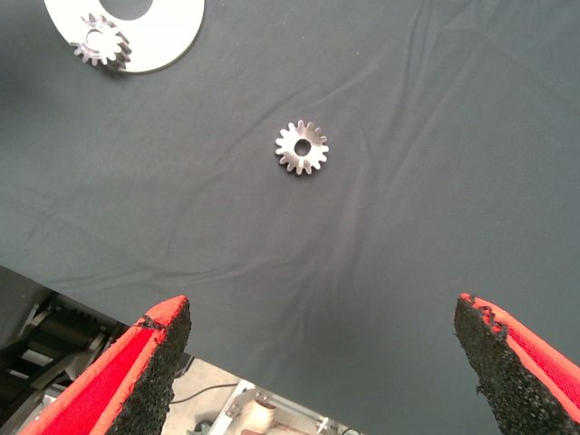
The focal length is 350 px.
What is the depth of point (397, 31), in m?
0.351
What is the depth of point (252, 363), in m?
0.377
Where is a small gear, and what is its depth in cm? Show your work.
Pixel: (306, 136)
Opposite edges: (292, 123), (312, 171)
Size in pixels = √((312 − 292)² + (171 − 123)²) = 52 px
Actual size ≈ 4.8 cm
Distance = focal length × actual size ÷ size in pixels = 350 × 4.8 ÷ 52 = 32.3 cm
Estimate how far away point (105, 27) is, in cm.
29.6
